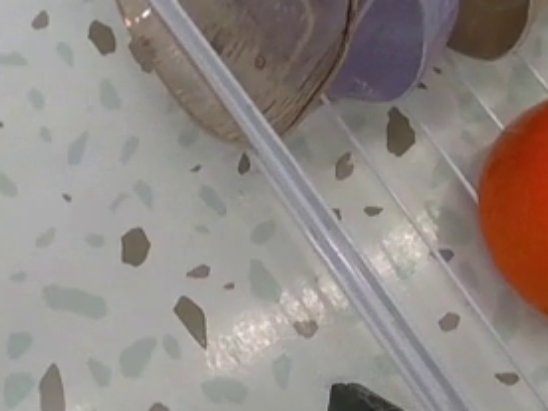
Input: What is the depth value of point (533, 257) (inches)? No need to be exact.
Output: 13 inches
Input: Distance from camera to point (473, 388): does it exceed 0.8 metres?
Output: no
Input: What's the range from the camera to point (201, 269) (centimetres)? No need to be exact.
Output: 37 centimetres
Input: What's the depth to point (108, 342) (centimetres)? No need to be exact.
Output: 35 centimetres
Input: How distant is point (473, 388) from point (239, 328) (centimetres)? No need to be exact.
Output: 11 centimetres
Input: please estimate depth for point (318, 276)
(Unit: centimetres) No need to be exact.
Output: 37 centimetres
